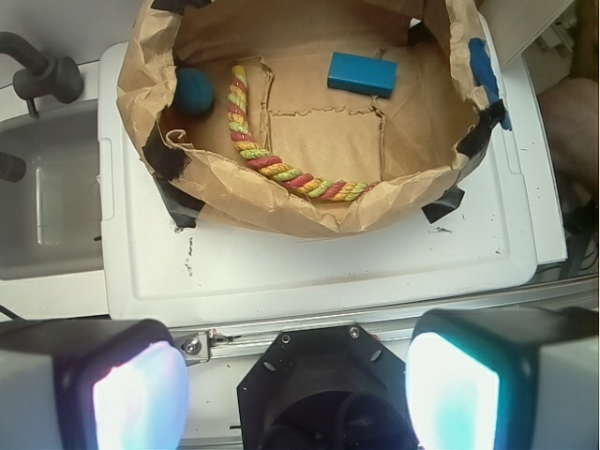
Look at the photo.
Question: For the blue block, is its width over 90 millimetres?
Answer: No

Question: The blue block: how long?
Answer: 62 millimetres

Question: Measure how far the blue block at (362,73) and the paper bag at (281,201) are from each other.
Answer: 189 millimetres

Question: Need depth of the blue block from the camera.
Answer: 283 millimetres

